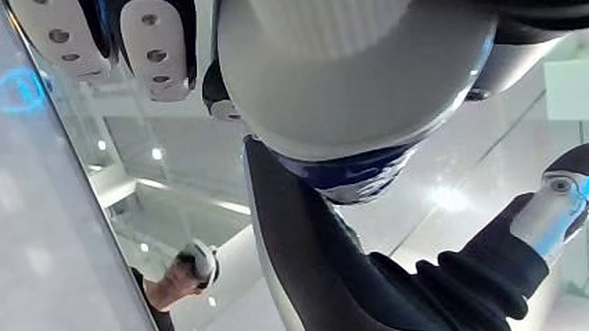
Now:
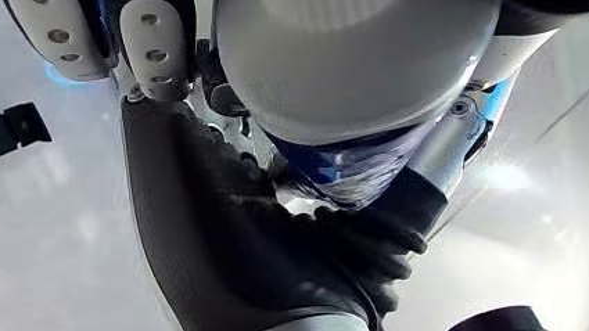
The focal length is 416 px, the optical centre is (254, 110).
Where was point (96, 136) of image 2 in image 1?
[30, 169]
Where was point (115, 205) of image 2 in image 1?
[52, 245]
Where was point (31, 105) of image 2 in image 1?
out of view
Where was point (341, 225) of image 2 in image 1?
moved
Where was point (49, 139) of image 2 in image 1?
out of view
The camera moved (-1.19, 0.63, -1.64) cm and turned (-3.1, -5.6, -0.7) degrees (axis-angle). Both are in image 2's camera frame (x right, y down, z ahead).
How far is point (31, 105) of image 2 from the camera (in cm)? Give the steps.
Match in image 1: out of view, so can't triangulate
Estimated depth: about 40.6 cm
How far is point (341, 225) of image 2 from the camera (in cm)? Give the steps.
Match in image 1: it moved, so can't triangulate
Estimated depth: about 11.9 cm
